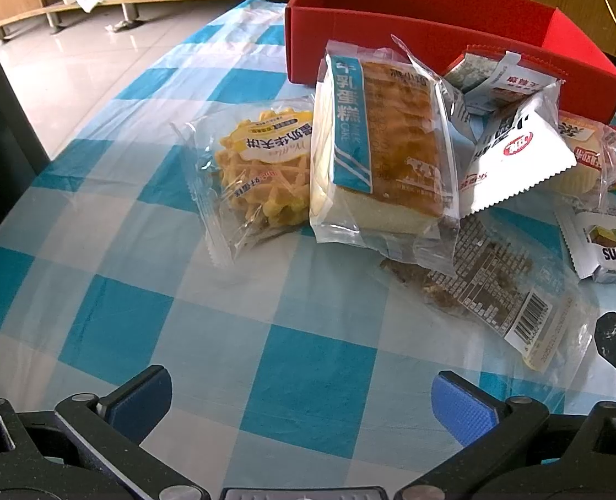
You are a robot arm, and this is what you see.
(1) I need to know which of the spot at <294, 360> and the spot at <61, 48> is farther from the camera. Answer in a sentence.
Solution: Of the spot at <294, 360> and the spot at <61, 48>, the one with the larger depth is the spot at <61, 48>.
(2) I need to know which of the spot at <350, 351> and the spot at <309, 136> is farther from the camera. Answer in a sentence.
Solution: Of the spot at <350, 351> and the spot at <309, 136>, the one with the larger depth is the spot at <309, 136>.
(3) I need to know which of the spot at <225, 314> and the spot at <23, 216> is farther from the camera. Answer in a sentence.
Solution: Of the spot at <225, 314> and the spot at <23, 216>, the one with the larger depth is the spot at <23, 216>.
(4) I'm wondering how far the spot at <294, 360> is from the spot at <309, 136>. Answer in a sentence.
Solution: The spot at <309, 136> and the spot at <294, 360> sit about 13 centimetres from each other.
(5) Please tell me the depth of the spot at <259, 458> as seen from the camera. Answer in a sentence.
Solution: Seen from the camera, the spot at <259, 458> lies at a depth of 17 centimetres.
